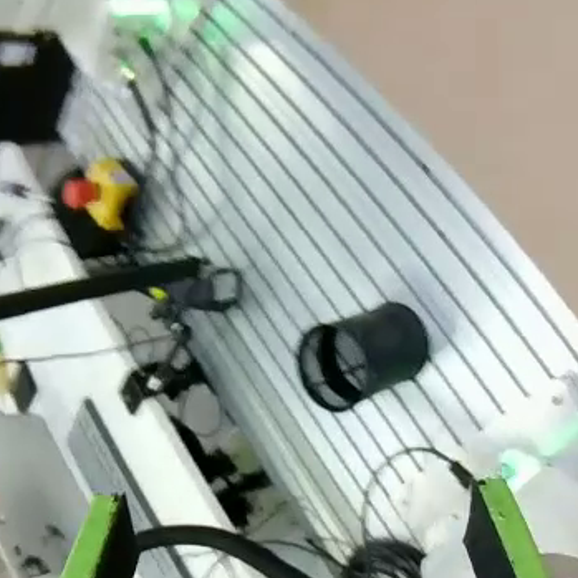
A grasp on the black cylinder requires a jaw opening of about 7.1 centimeters.
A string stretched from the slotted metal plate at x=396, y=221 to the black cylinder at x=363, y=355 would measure 13.9 centimeters.
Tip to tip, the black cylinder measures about 12.6 centimeters.
